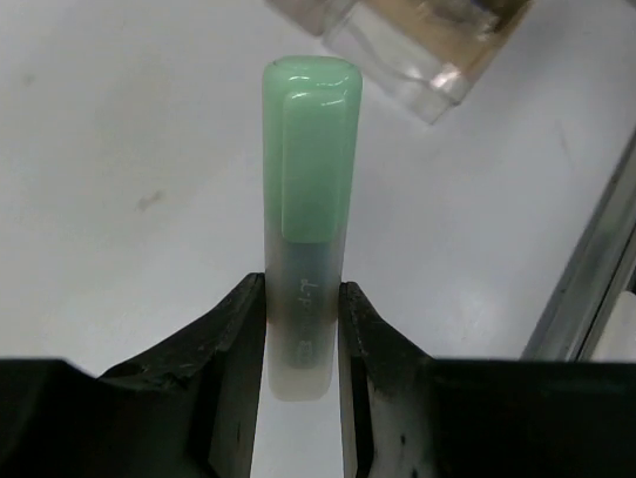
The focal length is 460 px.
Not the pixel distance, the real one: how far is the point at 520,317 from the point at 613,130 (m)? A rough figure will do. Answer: ~0.26 m
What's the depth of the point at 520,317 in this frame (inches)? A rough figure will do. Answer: ~18 in
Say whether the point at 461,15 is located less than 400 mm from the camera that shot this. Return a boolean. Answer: false
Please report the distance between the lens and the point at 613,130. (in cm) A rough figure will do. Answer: ~53 cm
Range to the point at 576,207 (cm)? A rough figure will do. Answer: ~50 cm
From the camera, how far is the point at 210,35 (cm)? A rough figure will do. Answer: ~48 cm
